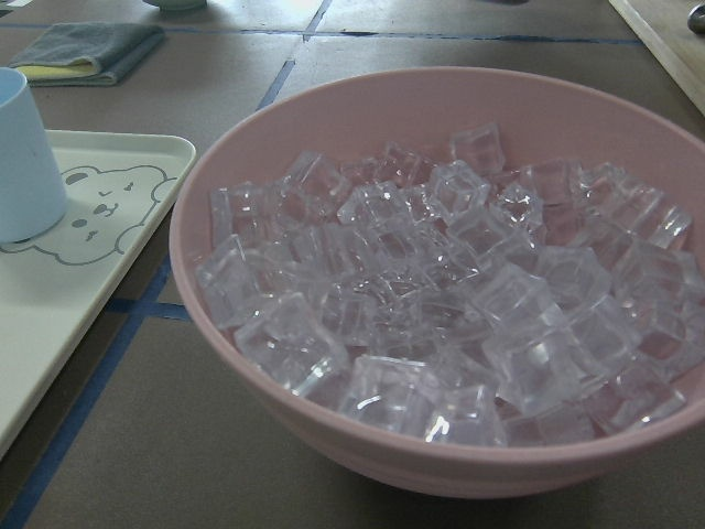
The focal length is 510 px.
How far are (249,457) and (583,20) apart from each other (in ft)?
1.840

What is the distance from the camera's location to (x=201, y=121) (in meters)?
0.422

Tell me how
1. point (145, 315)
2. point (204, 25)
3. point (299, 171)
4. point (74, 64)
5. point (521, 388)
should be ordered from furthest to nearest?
point (204, 25) → point (74, 64) → point (145, 315) → point (299, 171) → point (521, 388)

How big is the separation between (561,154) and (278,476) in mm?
195

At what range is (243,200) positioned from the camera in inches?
7.95

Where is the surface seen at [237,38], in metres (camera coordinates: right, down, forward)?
(-0.124, -0.247, 0.551)

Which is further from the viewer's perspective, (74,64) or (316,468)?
(74,64)

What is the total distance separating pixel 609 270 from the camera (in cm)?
20.2

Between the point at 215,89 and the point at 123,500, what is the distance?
36.5 centimetres

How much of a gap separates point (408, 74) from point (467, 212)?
0.076 meters

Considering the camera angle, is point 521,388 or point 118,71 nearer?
point 521,388

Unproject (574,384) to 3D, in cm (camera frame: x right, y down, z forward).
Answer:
(6.9, 3.7, 16.0)

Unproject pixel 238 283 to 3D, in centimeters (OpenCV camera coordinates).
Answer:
(-3.7, 0.5, 16.4)

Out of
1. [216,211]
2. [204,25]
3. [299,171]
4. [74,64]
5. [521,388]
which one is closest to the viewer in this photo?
[521,388]

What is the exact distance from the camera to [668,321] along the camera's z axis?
172 mm

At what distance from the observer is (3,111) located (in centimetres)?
26.9

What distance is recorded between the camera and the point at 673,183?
8.17 inches

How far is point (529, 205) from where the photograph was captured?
23.5cm

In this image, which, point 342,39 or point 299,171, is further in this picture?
point 342,39

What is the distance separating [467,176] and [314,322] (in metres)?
0.137

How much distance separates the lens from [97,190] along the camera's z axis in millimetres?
354

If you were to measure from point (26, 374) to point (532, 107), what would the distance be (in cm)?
27.5

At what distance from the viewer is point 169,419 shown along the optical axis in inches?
8.93
